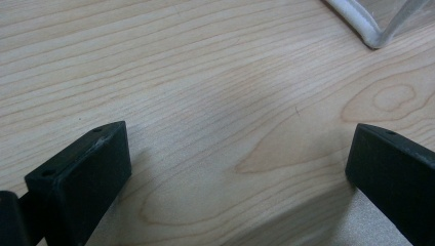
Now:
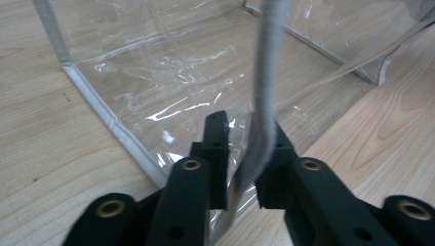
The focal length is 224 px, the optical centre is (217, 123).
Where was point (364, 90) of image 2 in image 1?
out of view
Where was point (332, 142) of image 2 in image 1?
out of view
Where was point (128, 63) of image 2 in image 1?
out of view
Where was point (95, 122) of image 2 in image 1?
out of view
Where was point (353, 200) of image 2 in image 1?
on the gripper
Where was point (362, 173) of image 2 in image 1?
out of view
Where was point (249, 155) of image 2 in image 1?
on the gripper
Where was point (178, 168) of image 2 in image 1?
on the gripper
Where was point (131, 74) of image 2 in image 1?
out of view
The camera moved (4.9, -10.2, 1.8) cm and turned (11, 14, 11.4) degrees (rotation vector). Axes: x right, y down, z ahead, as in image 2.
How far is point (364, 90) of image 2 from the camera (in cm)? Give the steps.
Match in image 1: out of view, so can't triangulate
Depth by eye ≈ 23.5 cm
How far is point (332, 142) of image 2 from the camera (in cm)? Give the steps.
Match in image 1: out of view, so can't triangulate
Depth by eye ≈ 18.9 cm
